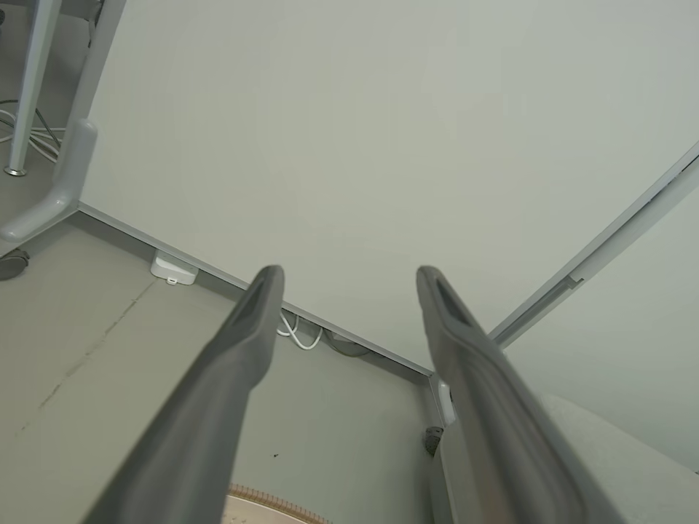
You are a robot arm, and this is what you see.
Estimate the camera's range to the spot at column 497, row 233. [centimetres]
73.7 centimetres
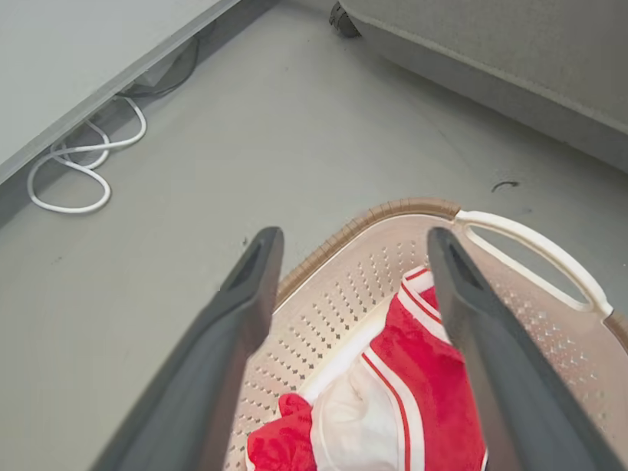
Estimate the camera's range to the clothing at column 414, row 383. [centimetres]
28.4 centimetres
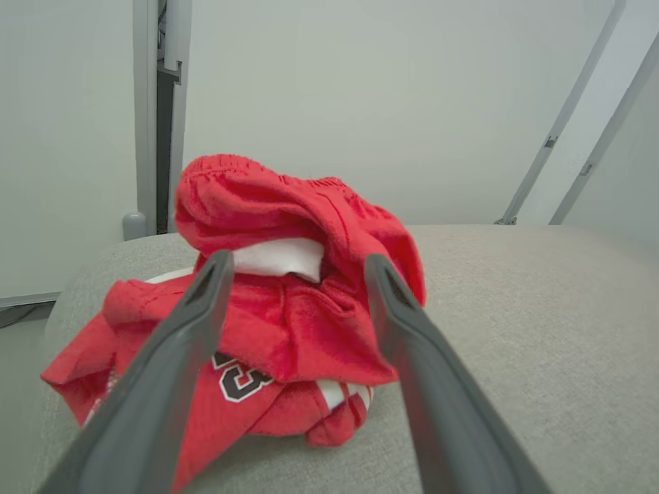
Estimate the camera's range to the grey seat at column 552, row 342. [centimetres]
33.0 centimetres
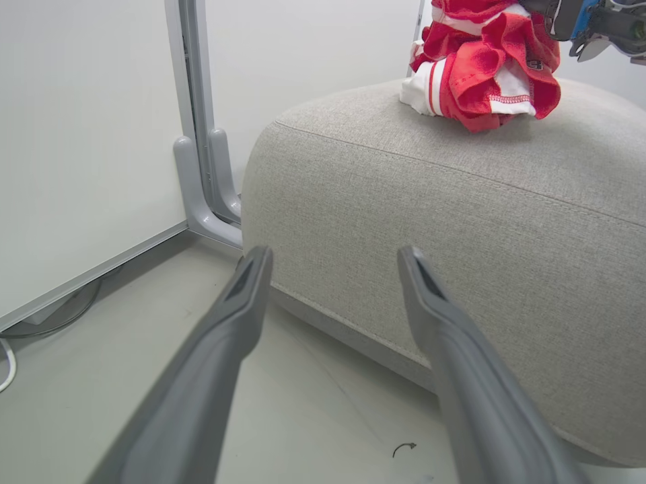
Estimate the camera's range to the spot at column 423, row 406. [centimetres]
45.2 centimetres
